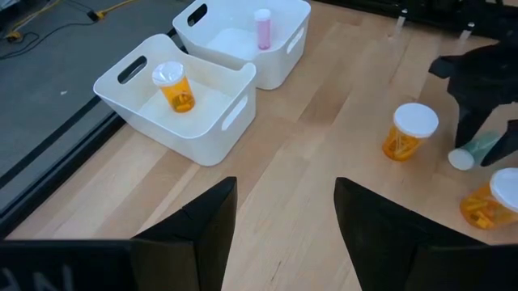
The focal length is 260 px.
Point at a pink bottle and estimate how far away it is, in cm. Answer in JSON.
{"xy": [263, 14], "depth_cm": 43.7}
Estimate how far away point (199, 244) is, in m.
0.064
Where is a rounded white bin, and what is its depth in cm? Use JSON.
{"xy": [130, 88], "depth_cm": 39.7}
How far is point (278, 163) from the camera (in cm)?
35.6
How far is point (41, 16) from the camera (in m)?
2.517
